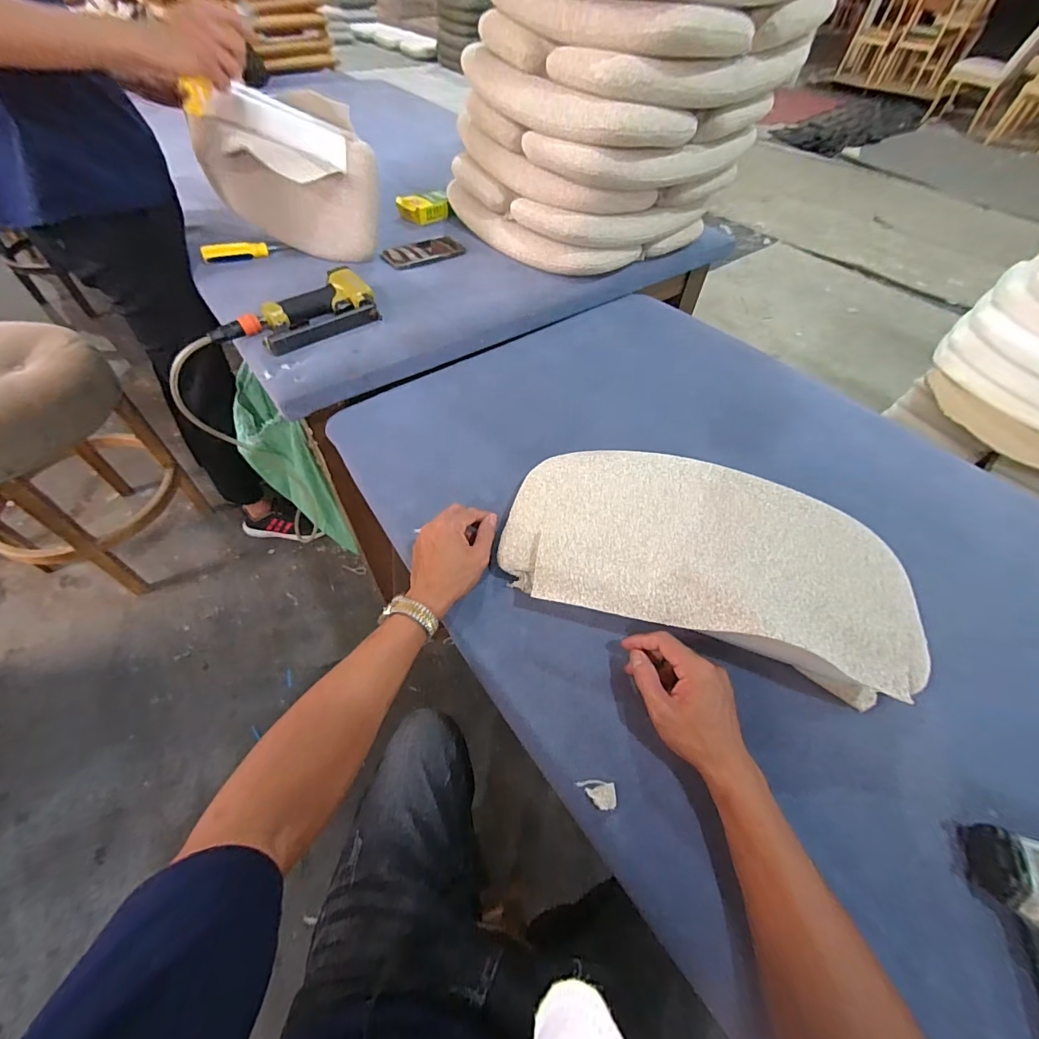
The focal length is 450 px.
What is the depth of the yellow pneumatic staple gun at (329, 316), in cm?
74.1
